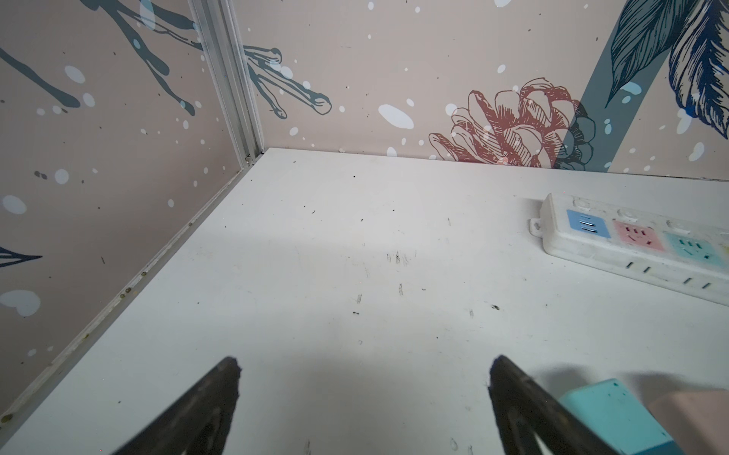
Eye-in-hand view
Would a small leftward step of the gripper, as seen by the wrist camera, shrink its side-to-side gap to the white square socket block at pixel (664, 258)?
No
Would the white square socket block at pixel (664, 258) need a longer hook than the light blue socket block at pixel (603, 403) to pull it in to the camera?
Yes
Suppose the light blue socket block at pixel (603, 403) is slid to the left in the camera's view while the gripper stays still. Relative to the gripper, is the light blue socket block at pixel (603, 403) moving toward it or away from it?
Toward it
